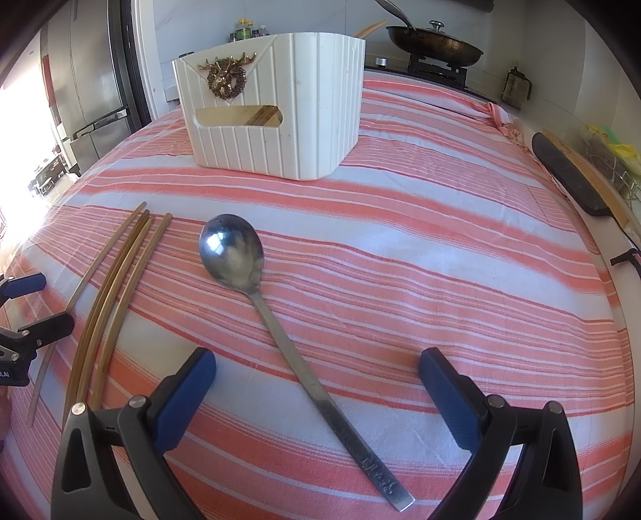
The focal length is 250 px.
[request] Guess how far the steel spoon near x=233, y=251 is from the lens. Answer in a sentence.
[reply] The estimated depth of the steel spoon near x=233, y=251 from the camera is 12.5 centimetres.
[request] Guess how far the cream ribbed utensil box near x=280, y=100 is from the lens. Answer in a sentence.
[reply] The estimated depth of the cream ribbed utensil box near x=280, y=100 from the camera is 13.8 centimetres.
[request] Guess how far the spot at pixel x=246, y=379 is from the lens. Answer in a sentence.
[reply] The estimated depth of the spot at pixel x=246, y=379 from the camera is 10.2 centimetres.
[request] Guess how far the spot at pixel x=463, y=159 is from the lens. Answer in a sentence.
[reply] The estimated depth of the spot at pixel x=463, y=159 from the camera is 23.3 centimetres.
[request] Guess how far the spot at pixel x=349, y=204 is from the lens. Answer in a sentence.
[reply] The estimated depth of the spot at pixel x=349, y=204 from the camera is 17.3 centimetres.
[request] Guess how far the spot at pixel x=373, y=298 is from the lens. Answer in a sentence.
[reply] The estimated depth of the spot at pixel x=373, y=298 from the camera is 12.7 centimetres.
[request] What's the length of the vector from the cream ribbed utensil box near x=280, y=100 to the steel spoon near x=233, y=251? Answer in a sentence.
[reply] The estimated distance from the steel spoon near x=233, y=251 to the cream ribbed utensil box near x=280, y=100 is 11.2 centimetres.
